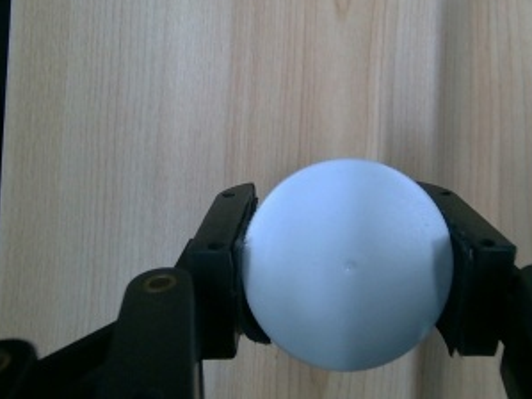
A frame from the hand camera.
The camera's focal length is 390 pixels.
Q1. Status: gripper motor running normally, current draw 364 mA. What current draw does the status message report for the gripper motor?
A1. The status message reports a current draw of 364 mA.

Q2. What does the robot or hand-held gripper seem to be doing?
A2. It seems to be gripping a round, pale object above a wooden surface.

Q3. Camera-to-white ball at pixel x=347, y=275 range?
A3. 0.076 m

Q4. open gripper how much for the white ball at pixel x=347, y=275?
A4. 0.042 m

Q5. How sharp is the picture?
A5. The picture is low in resolution and slightly soft, though the main shapes are still clear.

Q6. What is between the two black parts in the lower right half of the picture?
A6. A pale, round, bluish-white object

